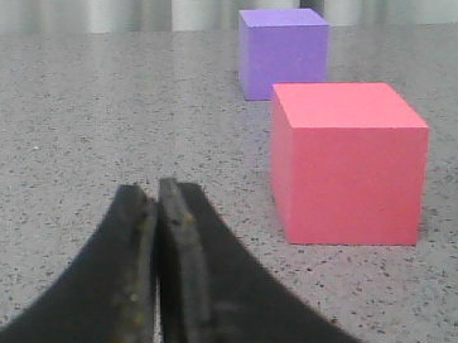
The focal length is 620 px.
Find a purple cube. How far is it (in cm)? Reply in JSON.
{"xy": [281, 42], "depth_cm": 46.9}
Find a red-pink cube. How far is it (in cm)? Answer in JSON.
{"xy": [348, 140], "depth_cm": 27.8}
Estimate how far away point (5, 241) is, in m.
0.31
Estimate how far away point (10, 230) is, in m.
0.32
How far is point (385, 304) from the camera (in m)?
0.26
